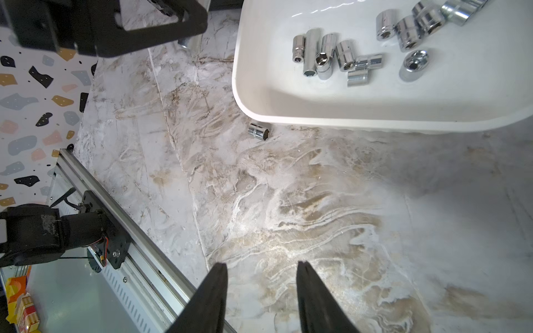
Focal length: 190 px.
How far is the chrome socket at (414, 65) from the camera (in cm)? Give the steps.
Real size ≈ 2.0 cm
Endpoints: (404, 60), (423, 70)
Apparent size = √((423 - 404)² + (70 - 60)²) = 21 px
Distance from the camera = focal length · real size / apparent size = 190 · 2.0 / 21 = 18.1 cm
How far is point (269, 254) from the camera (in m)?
0.24
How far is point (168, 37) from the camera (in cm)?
13.6
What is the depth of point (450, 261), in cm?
16.9
